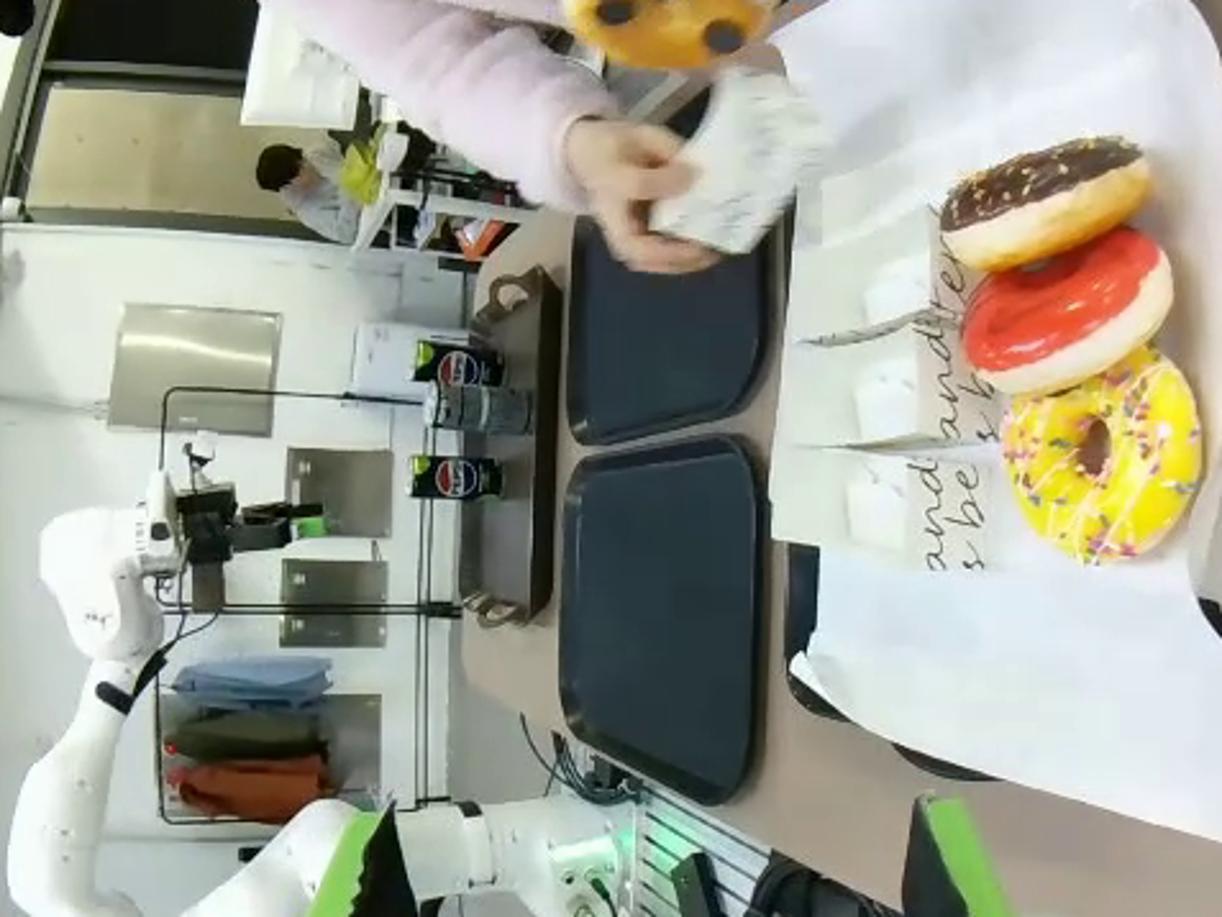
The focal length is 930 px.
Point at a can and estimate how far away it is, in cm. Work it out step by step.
Location: (436, 475)
Endpoints: (411, 478), (500, 478)
Span in the image = 500 − 411 = 89 px
True span ≈ 10.9 cm
Distance = focal length × true span ÷ span in the image = 930 × 10.9 ÷ 89 = 113.9 cm
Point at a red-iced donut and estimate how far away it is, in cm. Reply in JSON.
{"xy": [1051, 321], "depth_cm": 32.0}
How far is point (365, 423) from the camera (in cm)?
408.7
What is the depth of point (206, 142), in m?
3.732
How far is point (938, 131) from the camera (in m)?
0.444
